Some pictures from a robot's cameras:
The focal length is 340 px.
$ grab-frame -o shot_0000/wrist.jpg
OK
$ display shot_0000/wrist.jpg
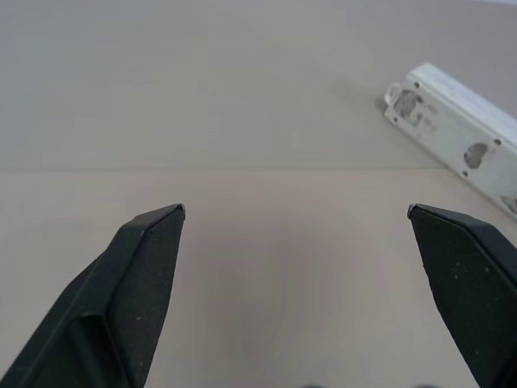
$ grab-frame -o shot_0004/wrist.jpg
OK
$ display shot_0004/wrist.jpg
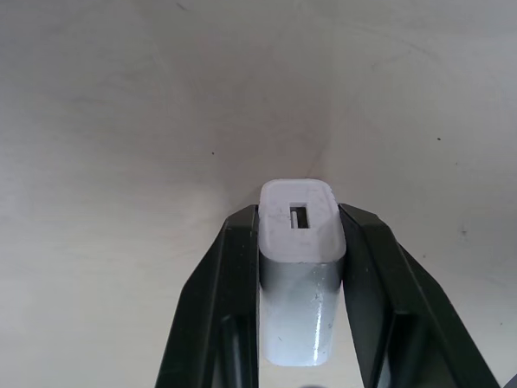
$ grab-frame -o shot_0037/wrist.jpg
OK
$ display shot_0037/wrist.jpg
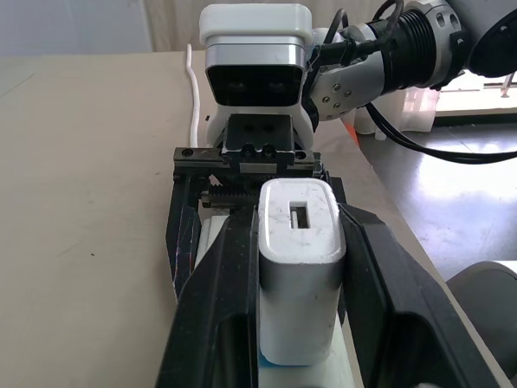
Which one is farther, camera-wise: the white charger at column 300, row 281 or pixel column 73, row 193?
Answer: It would be pixel column 73, row 193.
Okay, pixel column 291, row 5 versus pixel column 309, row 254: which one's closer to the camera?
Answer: Pixel column 309, row 254 is in front.
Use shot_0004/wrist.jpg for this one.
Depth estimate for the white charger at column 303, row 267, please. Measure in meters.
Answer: Close to 0.084 metres.
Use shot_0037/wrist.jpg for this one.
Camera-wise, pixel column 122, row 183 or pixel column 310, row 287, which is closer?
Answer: Pixel column 310, row 287, I think.
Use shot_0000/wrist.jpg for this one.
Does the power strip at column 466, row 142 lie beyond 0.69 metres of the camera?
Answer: No.
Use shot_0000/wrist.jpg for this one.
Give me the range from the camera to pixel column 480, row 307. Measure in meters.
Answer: Close to 0.068 metres.
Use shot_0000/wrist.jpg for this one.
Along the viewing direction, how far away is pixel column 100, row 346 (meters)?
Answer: About 0.061 metres.
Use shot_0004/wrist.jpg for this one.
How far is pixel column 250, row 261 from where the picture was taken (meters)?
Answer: Pixel column 250, row 261 sits about 0.074 metres away.
